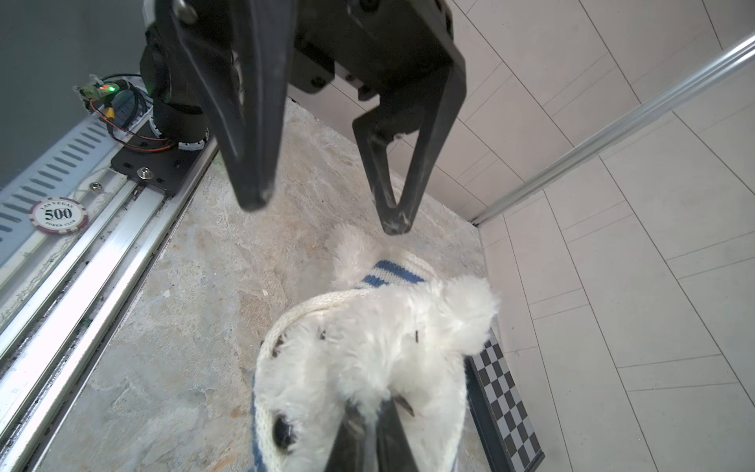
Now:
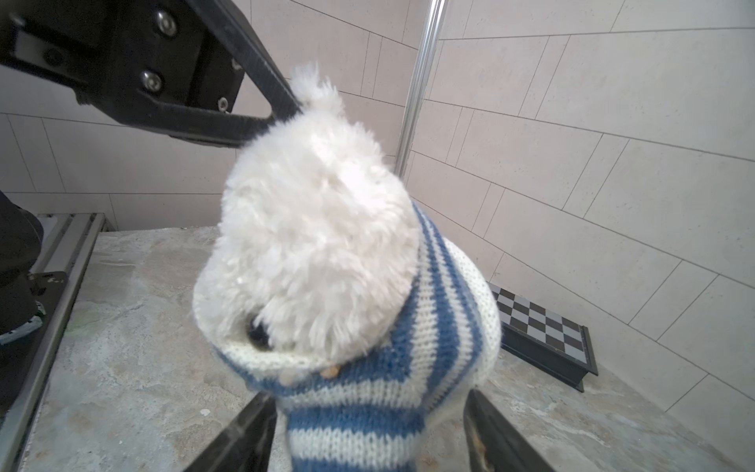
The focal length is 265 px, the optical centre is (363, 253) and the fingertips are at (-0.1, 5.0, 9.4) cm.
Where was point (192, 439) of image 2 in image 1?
[251, 305]
